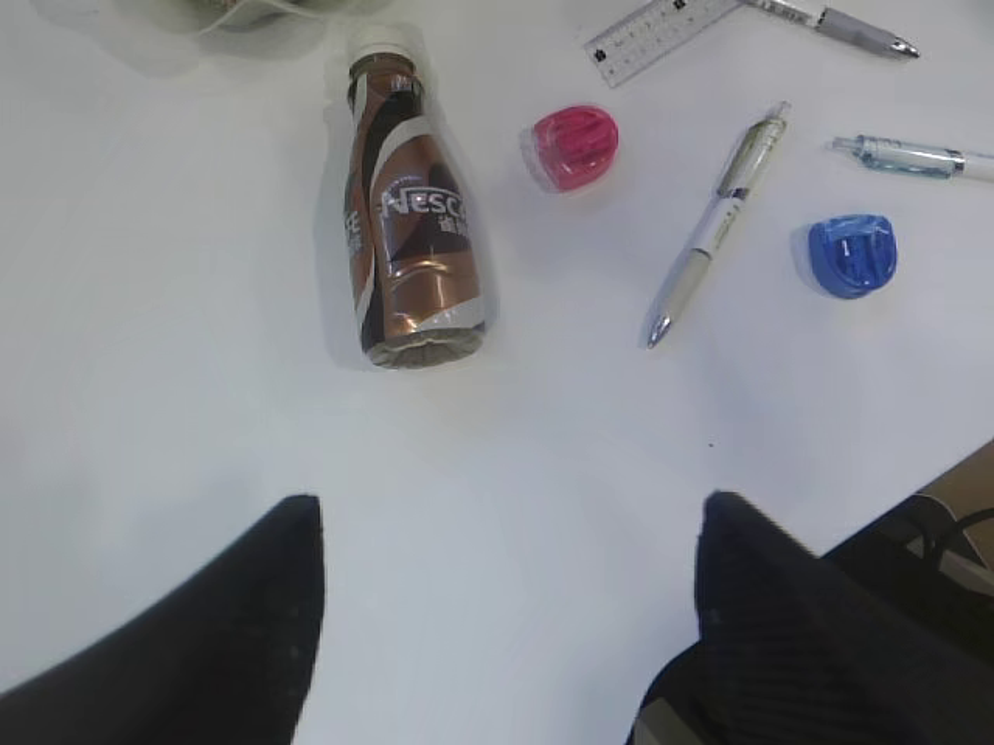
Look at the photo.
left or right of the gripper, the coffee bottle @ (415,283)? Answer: left
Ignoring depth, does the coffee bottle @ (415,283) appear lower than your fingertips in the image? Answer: no
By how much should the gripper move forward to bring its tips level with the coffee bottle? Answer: 8.5in
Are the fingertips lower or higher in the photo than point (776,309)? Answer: lower
